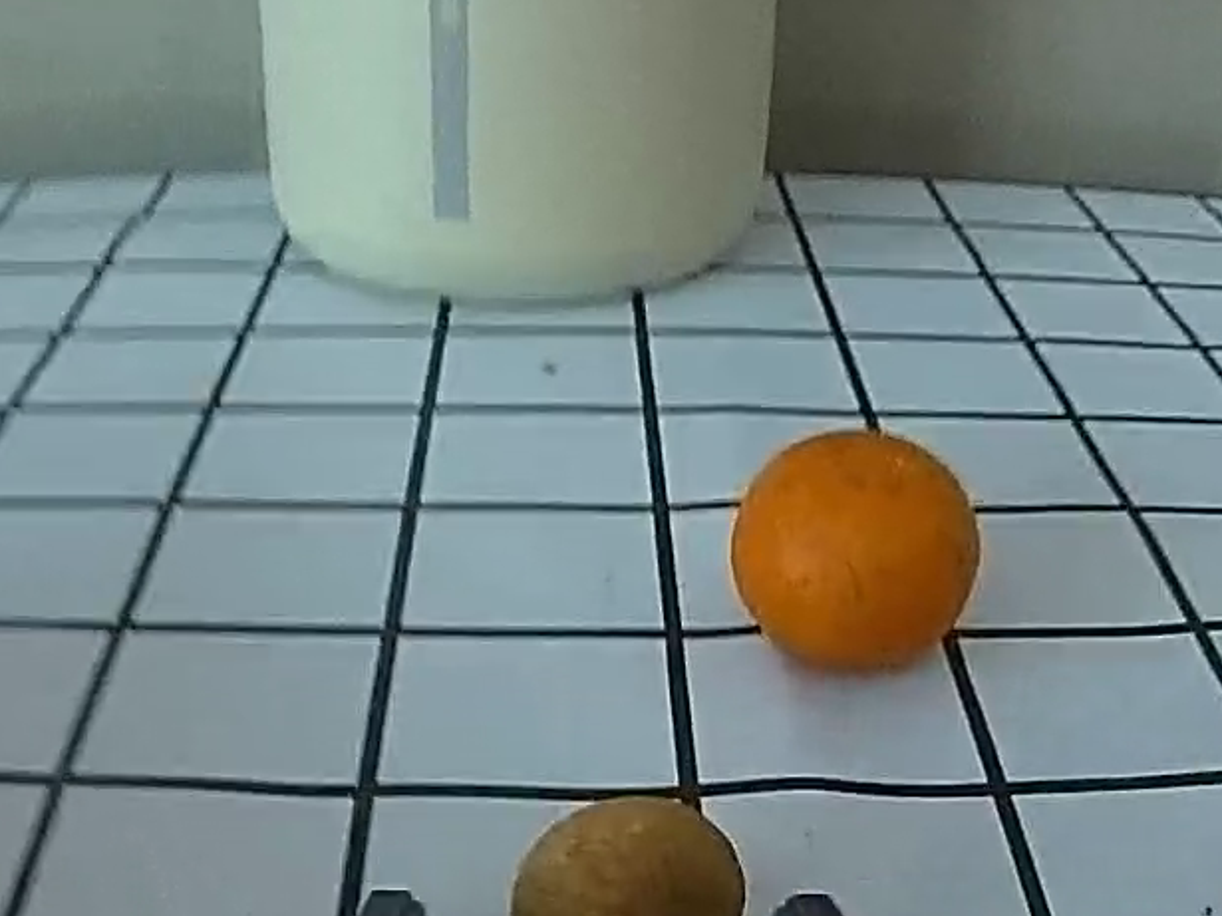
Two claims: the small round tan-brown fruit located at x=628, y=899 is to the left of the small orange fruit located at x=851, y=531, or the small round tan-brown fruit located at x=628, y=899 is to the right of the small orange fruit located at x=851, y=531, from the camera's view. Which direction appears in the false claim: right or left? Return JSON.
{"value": "right"}
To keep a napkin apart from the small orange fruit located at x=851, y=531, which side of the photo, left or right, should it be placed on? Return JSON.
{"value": "left"}
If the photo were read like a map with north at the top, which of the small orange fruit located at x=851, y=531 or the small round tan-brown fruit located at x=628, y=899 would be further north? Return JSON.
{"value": "the small orange fruit"}
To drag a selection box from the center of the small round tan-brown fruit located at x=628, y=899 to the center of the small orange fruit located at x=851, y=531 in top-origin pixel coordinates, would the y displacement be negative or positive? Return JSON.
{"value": "negative"}
